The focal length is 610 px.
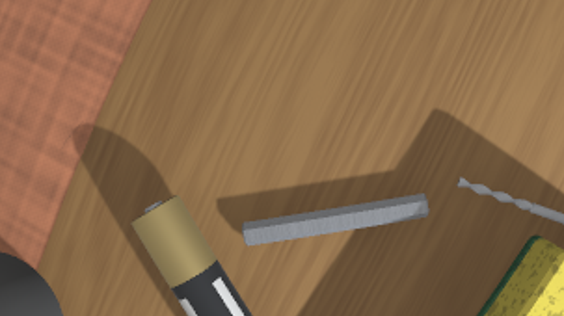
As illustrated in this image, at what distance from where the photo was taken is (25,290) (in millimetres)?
217

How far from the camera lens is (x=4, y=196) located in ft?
0.79

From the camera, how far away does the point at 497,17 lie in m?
0.22

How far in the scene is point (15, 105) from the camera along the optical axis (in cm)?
23.8

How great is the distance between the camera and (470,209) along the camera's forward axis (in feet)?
0.75

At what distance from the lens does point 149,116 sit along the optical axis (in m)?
0.23

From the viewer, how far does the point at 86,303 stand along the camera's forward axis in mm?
241

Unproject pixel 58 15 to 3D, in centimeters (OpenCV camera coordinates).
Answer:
(-9.2, -5.8, 23.4)

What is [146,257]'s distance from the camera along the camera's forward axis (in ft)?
0.78
